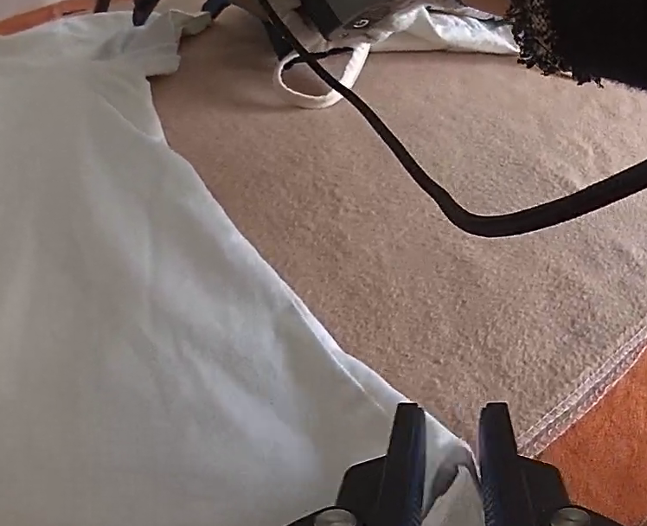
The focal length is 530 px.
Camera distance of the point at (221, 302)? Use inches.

Its depth is about 7.1 in.

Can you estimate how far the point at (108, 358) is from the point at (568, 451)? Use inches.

Straight line: 6.0 in.

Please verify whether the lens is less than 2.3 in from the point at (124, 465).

No

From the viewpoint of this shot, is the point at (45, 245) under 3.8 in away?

No

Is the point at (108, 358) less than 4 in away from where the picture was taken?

No

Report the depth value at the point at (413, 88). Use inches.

Its depth is about 12.6 in.

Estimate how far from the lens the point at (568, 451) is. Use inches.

6.0 in, roughly.

